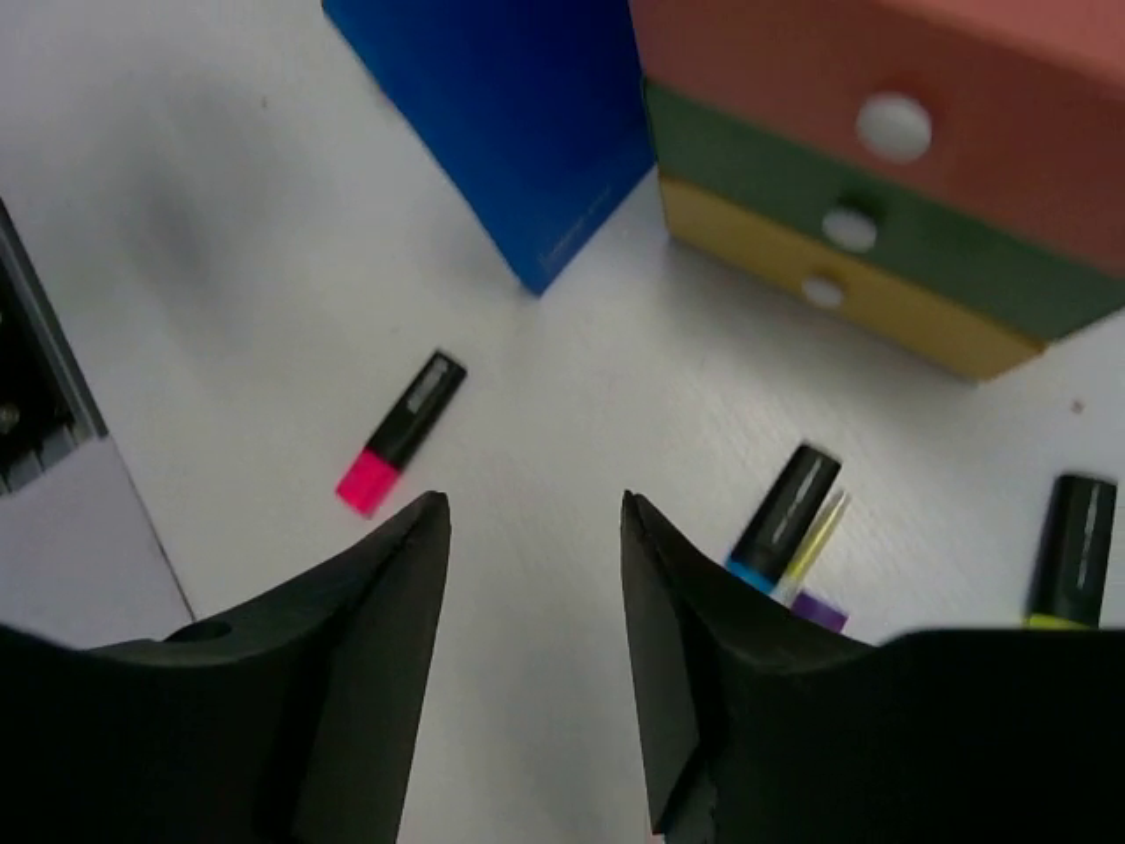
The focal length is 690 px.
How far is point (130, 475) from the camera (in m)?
0.451
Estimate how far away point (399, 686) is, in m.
0.110
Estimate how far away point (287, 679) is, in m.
0.065
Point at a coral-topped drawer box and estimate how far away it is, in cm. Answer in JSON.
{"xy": [981, 104], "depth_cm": 17.9}
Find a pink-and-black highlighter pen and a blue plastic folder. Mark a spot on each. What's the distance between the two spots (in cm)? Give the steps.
Pink-and-black highlighter pen: pixel (399, 435), depth ≈ 39.9 cm
Blue plastic folder: pixel (517, 92), depth ≈ 27.5 cm
Offset across the image ≈ 15.8 cm
Depth offset = 39.9 - 27.5 = 12.4 cm
Distance = √(offset across the image² + depth offset²) = √(15.8² + 12.4²) = 20.1 cm
